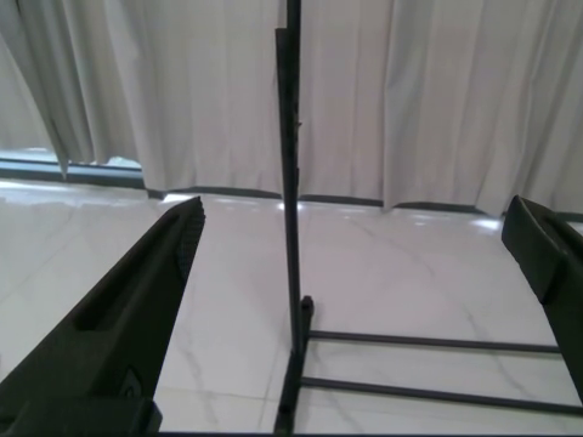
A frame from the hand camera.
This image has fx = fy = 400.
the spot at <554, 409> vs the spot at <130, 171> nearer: the spot at <554, 409>
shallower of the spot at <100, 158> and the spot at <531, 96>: the spot at <531, 96>
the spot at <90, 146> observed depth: 168 cm
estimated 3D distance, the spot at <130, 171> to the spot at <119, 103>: 28 cm
